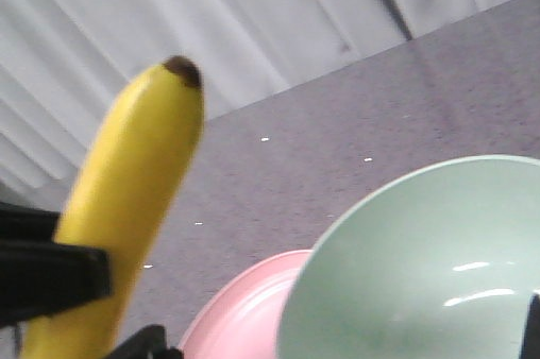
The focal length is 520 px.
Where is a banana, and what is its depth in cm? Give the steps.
Pixel: (138, 160)
Opposite edges: (60, 217), (146, 253)
Size in pixels = √((146 - 60)² + (253 - 217)²) = 93 px
Actual size ≈ 3.1 cm
Distance from the camera = focal length · actual size / size in pixels = 520 · 3.1 / 93 = 17.3 cm
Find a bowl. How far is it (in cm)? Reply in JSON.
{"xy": [402, 327], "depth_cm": 36.3}
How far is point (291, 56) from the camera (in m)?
0.826
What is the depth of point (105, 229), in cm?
17.5
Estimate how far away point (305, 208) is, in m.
0.586
